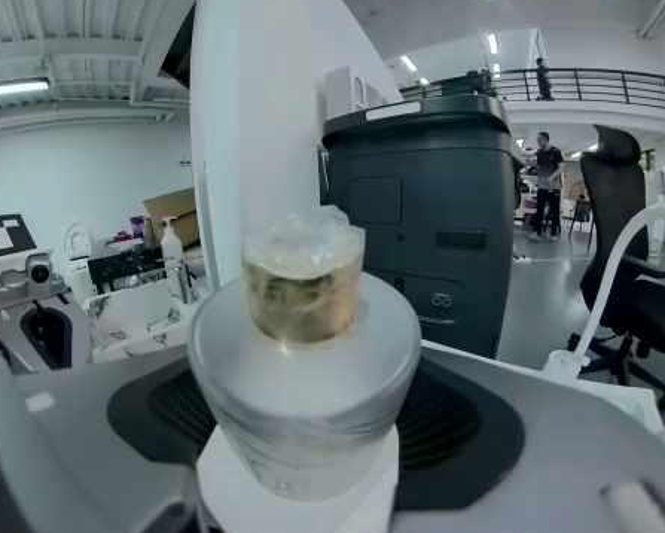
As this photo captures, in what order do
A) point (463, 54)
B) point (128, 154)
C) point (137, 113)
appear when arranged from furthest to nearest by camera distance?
point (463, 54) > point (128, 154) > point (137, 113)

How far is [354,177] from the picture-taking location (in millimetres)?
598

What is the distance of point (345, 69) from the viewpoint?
149.7cm

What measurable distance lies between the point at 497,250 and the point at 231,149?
25.69 inches

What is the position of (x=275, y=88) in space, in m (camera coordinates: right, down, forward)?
(-0.128, -0.418, 0.422)

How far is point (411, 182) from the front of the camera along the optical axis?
1.700 feet

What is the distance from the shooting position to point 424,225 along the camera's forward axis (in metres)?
0.53

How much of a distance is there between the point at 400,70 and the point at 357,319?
18.856ft

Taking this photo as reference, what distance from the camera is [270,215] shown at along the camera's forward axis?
493mm

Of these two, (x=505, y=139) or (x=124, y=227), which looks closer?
(x=505, y=139)

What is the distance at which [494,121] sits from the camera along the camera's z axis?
0.38 meters

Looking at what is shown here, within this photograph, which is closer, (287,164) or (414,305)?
(287,164)

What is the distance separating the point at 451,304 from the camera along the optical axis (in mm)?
550

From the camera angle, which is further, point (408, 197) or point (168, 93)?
point (168, 93)

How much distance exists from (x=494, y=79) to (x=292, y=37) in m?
5.89

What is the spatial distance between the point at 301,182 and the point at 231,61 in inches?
13.20

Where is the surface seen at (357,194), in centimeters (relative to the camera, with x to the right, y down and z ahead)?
(7.3, -20.1, 60.7)

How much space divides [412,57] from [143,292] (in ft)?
20.36

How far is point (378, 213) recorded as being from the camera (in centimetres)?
58.9

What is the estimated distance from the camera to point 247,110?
0.39m

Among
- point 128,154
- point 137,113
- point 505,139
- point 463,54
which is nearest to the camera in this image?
point 505,139

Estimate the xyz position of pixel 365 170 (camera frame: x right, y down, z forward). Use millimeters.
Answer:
(92, -259, 574)

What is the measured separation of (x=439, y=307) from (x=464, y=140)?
412 millimetres
